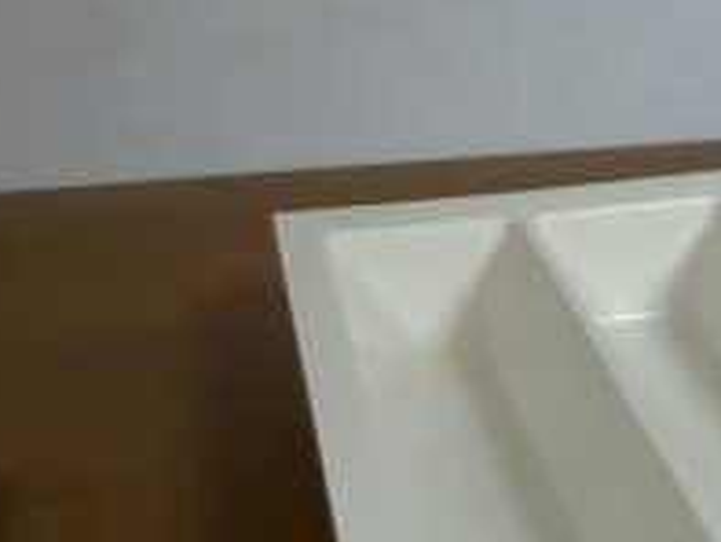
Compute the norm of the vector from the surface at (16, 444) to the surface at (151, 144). Looks like 23.2cm.
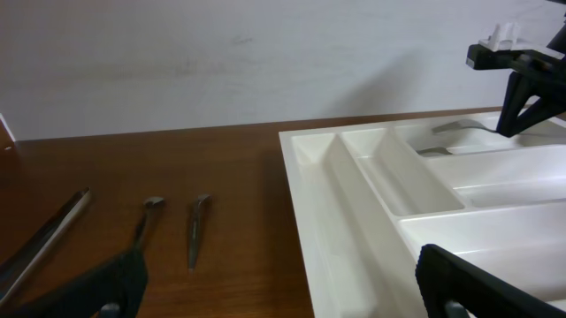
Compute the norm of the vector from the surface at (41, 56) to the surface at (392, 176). Looks like 65.9cm.
